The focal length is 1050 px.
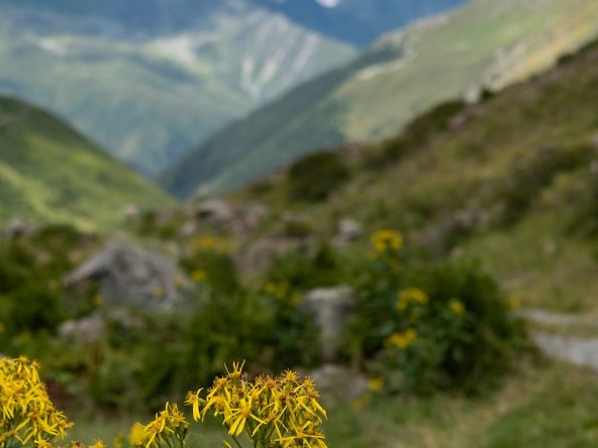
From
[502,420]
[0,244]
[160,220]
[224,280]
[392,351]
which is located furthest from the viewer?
[160,220]

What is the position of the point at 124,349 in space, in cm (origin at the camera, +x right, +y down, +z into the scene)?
(-248, 182, 1587)

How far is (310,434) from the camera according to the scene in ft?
6.94

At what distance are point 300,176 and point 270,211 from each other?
15.9 feet

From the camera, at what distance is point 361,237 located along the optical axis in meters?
35.5

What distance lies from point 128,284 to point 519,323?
27.4 feet

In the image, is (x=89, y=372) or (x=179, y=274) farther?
(x=179, y=274)

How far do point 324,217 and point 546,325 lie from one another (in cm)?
1925

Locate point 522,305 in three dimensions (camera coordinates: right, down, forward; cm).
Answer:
(561, 202, 2576)

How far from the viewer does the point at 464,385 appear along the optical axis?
44.8ft

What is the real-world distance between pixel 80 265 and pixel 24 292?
380cm

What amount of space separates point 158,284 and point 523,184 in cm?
1640

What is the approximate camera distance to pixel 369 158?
4958cm

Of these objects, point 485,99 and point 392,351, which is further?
point 485,99

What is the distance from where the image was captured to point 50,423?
2355 millimetres

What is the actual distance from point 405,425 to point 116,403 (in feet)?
13.6

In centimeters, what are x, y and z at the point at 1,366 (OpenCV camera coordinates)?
(-64, 31, 241)

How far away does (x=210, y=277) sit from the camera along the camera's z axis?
18.9 m

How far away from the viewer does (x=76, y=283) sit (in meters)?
20.3

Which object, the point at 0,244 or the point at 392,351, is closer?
the point at 392,351

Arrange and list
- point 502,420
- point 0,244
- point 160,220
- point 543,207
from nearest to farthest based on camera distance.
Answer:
point 502,420
point 0,244
point 543,207
point 160,220

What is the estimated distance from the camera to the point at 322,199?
157 feet

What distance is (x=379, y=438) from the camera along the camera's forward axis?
1194 centimetres
